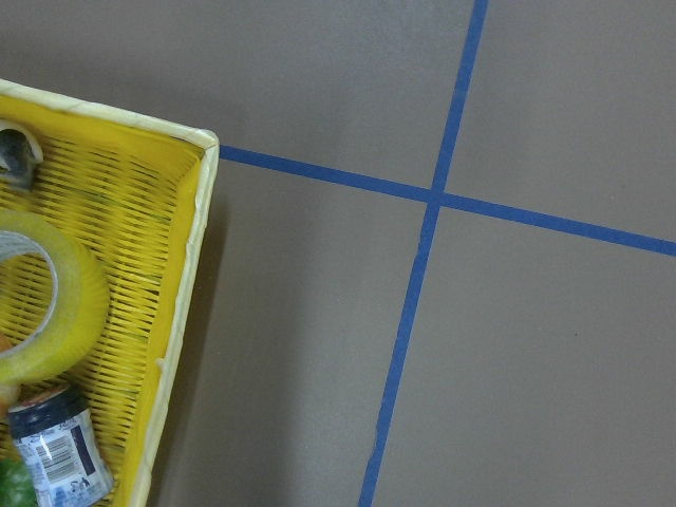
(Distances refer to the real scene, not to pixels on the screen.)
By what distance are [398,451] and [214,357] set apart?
0.158 metres

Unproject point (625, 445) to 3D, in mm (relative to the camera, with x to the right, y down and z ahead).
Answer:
(220, 148, 371)

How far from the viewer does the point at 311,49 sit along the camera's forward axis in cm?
36.5

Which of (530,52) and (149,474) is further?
(530,52)

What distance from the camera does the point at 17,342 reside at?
1.207 feet

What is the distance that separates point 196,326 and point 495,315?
227 millimetres

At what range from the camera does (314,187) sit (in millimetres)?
368

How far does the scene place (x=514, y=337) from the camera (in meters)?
0.370

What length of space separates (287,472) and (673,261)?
0.334m

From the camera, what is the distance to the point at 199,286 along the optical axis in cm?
37.0

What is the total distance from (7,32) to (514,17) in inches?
15.07

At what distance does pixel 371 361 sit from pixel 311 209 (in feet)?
0.409

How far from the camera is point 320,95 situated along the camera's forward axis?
1.199ft

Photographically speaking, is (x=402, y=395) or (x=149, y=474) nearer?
(x=149, y=474)

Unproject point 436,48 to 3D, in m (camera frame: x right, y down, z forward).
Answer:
(0.073, -0.152, 0.363)

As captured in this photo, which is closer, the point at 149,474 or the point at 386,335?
the point at 149,474

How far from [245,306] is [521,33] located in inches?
11.43

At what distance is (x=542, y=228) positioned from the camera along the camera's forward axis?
367 mm

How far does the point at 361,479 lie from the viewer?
0.376 m

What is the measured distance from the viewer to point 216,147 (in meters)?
0.294

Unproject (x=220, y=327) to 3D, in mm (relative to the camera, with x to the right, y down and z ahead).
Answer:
(-90, 58, 371)
